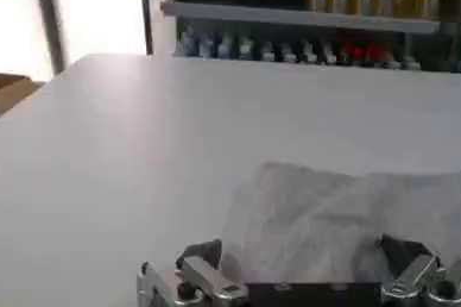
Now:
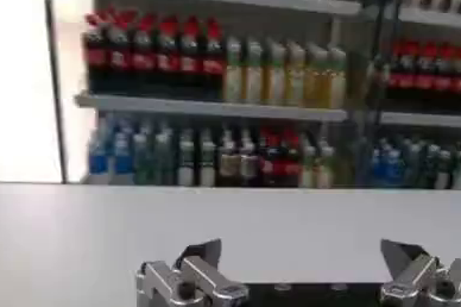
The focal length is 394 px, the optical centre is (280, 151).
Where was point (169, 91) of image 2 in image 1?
out of view
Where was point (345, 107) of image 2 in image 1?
[438, 18]
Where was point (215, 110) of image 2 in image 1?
[300, 18]
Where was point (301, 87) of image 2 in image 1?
out of view
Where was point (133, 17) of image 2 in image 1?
out of view
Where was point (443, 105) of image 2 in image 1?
out of view
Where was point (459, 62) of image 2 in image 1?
out of view
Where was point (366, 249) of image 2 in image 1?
out of view
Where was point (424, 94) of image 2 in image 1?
out of view
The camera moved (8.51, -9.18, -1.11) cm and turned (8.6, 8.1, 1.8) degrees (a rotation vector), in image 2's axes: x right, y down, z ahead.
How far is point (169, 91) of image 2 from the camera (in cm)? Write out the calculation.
In image 1: out of view, so can't triangulate
Depth ≈ 128.6 cm
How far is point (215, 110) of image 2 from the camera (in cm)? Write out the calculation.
In image 1: (300, 18)
Lens distortion: small
Corrected for the turn = (300, 18) rotated by (-8.6, -8.1, -1.8) degrees = (241, 81)
Shift in y = 81 - 110 = -29 px
Pixels from centre = 81 - 151 = -70 px
Depth = (focal length · move down - pixels from centre · move ahead) / shift = (394 · (-9.18) - (-70) · (-1.11)) / (-29) = (-3616.92 - 77.7) / (-29) = -3694.62 / (-29) = 127.4 cm
